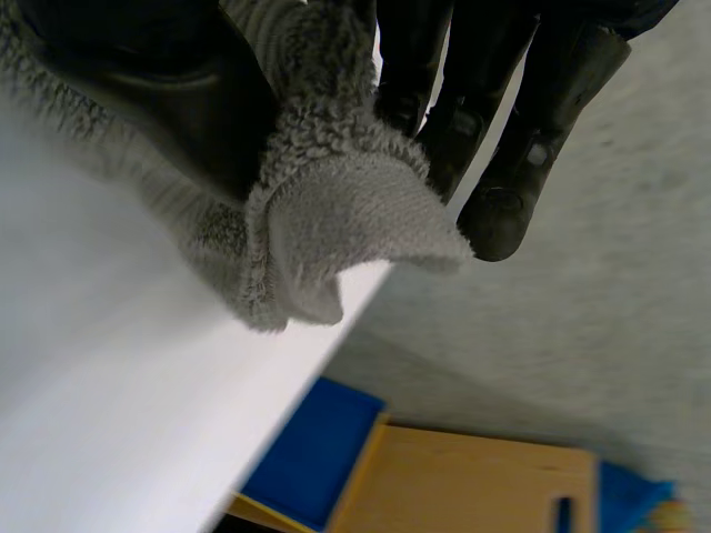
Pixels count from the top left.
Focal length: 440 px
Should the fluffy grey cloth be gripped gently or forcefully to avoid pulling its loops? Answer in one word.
Gently
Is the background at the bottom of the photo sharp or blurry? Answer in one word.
Blurry
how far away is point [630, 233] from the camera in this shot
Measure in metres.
0.589
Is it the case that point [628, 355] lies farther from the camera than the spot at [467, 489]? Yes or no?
No.
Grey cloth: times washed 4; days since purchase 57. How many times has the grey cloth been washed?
The grey cloth has been washed 4 times.
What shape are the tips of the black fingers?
Rounded and blunt
